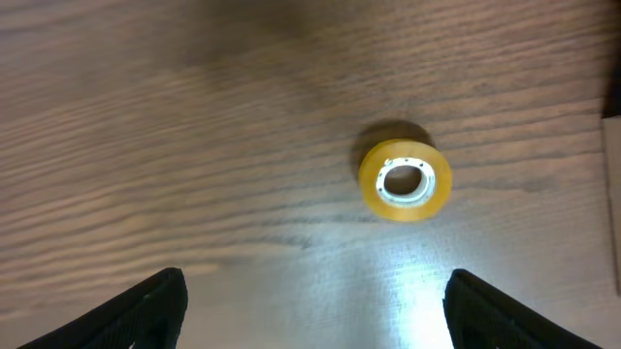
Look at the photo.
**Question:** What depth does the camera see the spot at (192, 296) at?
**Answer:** 240 mm

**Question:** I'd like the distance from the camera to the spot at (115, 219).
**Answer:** 231 mm

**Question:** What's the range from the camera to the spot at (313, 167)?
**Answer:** 216 mm

